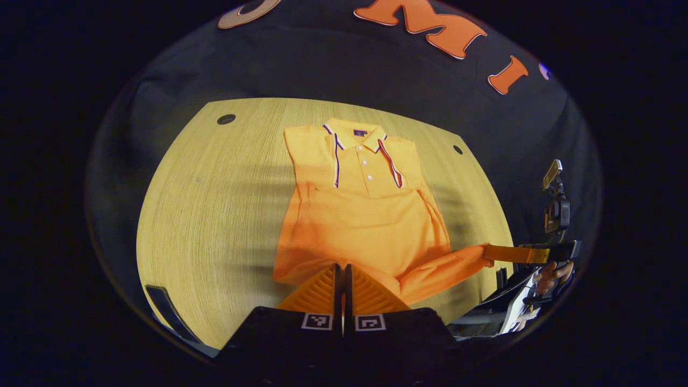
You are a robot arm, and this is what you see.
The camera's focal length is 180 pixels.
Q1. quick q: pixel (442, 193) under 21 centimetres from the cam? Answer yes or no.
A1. no

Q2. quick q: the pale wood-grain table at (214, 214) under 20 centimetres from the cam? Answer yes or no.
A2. no

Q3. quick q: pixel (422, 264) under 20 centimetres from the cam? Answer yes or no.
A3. no

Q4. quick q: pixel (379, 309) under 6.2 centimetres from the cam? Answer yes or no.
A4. no

